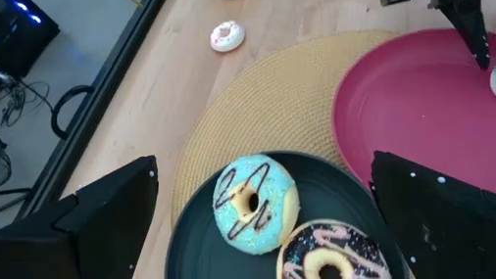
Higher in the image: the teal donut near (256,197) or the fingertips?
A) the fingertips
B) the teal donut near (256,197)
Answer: A
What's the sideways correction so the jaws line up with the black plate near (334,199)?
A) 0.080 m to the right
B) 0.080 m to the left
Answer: A
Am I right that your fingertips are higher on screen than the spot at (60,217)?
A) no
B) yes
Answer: B
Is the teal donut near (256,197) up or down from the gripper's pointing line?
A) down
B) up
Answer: A
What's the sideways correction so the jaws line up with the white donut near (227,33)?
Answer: 0.017 m to the left.
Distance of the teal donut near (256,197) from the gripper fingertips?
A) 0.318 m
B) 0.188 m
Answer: B
